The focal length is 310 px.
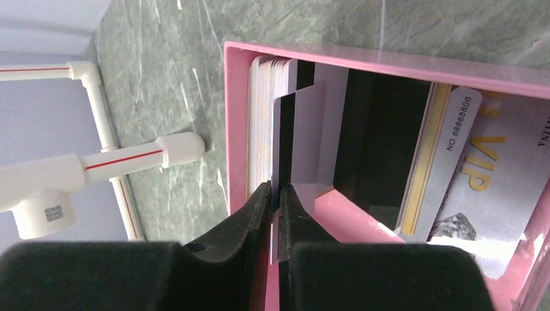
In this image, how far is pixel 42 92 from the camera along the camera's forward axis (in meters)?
0.684

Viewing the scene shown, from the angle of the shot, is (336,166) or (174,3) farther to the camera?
(174,3)

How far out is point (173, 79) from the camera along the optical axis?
379mm

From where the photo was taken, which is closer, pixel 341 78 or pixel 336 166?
pixel 341 78

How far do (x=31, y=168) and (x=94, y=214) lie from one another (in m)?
0.542

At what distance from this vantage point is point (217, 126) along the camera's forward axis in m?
0.327

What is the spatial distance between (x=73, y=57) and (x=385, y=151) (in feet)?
2.599

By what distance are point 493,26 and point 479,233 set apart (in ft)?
0.304

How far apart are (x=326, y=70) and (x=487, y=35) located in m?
0.073

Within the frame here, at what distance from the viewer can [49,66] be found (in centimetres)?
57.5

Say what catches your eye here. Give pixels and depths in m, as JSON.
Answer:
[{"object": "tilted silver card lettered VIP", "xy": [494, 174], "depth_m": 0.127}, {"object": "black card", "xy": [380, 152], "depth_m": 0.166}, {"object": "grey card", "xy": [309, 138], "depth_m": 0.154}]

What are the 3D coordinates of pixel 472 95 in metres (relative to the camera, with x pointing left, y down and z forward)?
(-0.082, -0.025, 0.124)

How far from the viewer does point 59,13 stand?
50.2 cm

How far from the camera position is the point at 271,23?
9.14 inches

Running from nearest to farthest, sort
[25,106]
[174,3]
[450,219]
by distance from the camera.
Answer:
[450,219], [174,3], [25,106]

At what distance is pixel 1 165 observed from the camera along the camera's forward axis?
0.639 meters

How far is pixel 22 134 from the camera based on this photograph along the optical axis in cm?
66.1

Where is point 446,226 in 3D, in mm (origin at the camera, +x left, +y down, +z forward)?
(-83, 34, 147)
